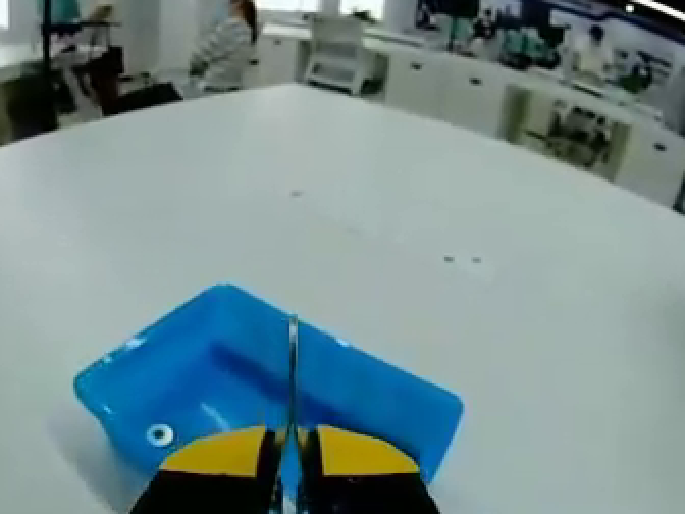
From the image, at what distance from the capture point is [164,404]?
235mm

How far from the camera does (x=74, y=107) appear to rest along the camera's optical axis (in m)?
1.846

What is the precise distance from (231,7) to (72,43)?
2.873 feet

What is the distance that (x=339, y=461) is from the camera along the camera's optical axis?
0.295ft

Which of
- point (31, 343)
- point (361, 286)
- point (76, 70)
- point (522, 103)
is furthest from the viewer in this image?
point (522, 103)

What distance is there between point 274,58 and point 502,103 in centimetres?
172.8

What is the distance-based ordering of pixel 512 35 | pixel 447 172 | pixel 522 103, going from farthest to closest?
pixel 512 35, pixel 522 103, pixel 447 172

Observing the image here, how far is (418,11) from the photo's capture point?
5480 millimetres

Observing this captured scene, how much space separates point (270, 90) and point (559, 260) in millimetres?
806

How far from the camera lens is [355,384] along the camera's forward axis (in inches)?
9.43

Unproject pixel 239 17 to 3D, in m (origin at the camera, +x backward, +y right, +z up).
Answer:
(-1.872, -0.490, 1.197)

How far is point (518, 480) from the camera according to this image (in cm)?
22.6

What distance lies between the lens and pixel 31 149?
54.1 centimetres

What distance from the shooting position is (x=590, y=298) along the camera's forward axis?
40.5 cm

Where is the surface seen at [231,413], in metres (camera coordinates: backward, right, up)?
(-0.243, -0.064, -0.095)

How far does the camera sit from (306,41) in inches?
111.96

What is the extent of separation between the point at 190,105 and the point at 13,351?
70.9cm

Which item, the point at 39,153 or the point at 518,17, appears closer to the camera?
the point at 39,153

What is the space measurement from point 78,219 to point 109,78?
7.442 ft

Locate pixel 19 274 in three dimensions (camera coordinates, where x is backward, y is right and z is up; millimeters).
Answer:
(-304, -283, -21)

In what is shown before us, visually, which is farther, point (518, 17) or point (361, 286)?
point (518, 17)

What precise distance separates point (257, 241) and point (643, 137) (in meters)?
2.360

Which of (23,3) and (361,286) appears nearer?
(361,286)
